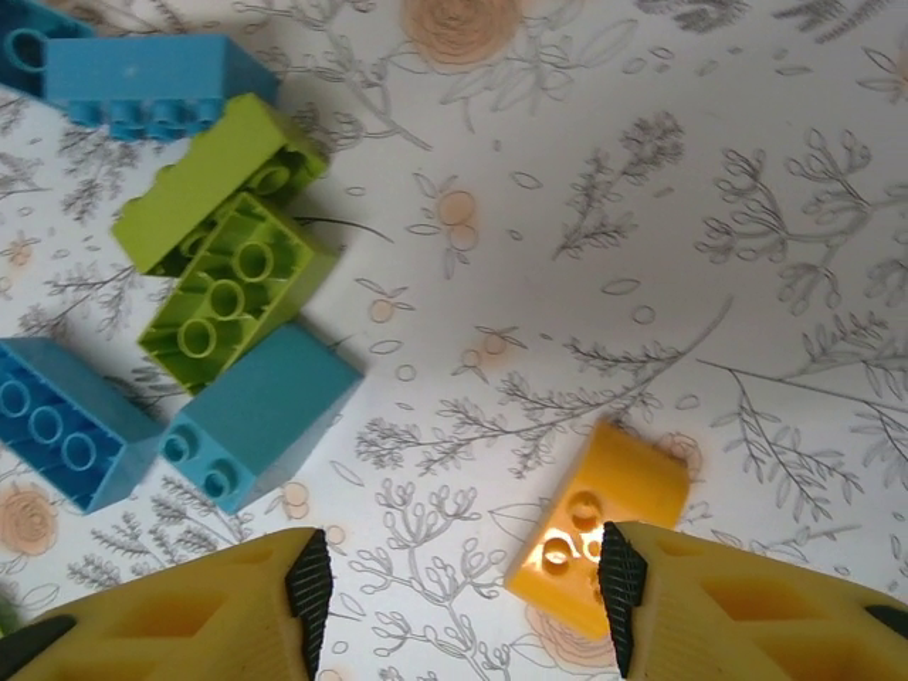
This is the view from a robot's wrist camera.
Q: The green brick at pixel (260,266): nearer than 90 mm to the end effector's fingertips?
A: No
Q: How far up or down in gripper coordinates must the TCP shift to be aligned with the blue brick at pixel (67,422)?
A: Down: 36 mm
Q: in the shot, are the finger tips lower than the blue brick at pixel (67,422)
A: Yes
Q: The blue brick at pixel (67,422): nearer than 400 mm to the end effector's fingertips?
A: Yes
